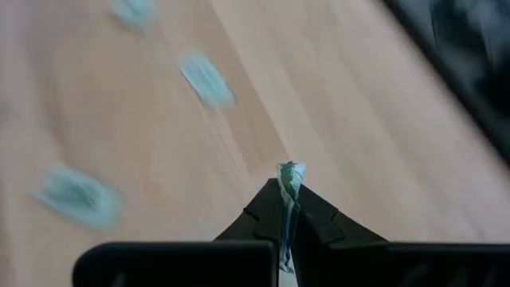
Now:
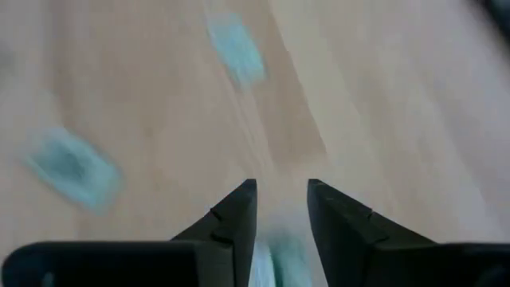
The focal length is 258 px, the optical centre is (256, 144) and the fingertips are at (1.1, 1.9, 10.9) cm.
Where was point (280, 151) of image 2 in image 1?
[252, 160]
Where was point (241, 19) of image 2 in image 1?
[204, 51]
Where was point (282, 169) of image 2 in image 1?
[255, 174]
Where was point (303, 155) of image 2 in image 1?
[270, 160]
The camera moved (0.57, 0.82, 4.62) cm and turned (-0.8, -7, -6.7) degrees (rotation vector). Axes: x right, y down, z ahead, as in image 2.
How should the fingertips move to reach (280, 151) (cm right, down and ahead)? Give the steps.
Same point in image 1: (252, 160)
Lens distortion: small
Without the rotation = (252, 160) rotated by (0.8, 7, 6.7) degrees = (282, 158)
Parallax in y = 158 - 151 = 7 px, too small to triangulate
Depth ≈ 21.0 cm
Right of the camera = (x - centre x) · depth / focal length = (280 - 256) · 21.0 / 258 = 2.0 cm
Down from the camera = (y - centre y) · depth / focal length = (151 - 144) · 21.0 / 258 = 0.6 cm
From the fingertips = (right, down, depth) - fingertips = (2.0, 0.6, 21.0) - (1.1, 1.9, 10.9) = (0.9, -1.3, 10.1) cm
Between the fingers? no
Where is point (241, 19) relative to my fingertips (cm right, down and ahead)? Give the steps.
Same point in image 1: (204, 51)
Lens distortion: small
Without the rotation = (204, 51) rotated by (0.8, 7, 6.7) degrees = (247, 45)
Parallax in y = 45 - 19 = 26 px
Pixels from centre = 45 - 144 = -99 px
Depth = (focal length · move down - pixels from centre · move ahead) / parallax = (258 · 0.82 - (-99) · 4.62) / 26 = (211.56 - (-457.38)) / 26 = 668.94 / 26 = 25.7 cm
Right of the camera = (x - centre x) · depth / focal length = (241 - 256) · 25.7 / 258 = -1.5 cm
Down from the camera = (y - centre y) · depth / focal length = (19 - 144) · 25.7 / 258 = -12.5 cm
From the fingertips = (right, down, depth) - fingertips = (-1.5, -12.5, 25.7) - (1.1, 1.9, 10.9) = (-2.6, -14.4, 14.8) cm
Between the fingers? no
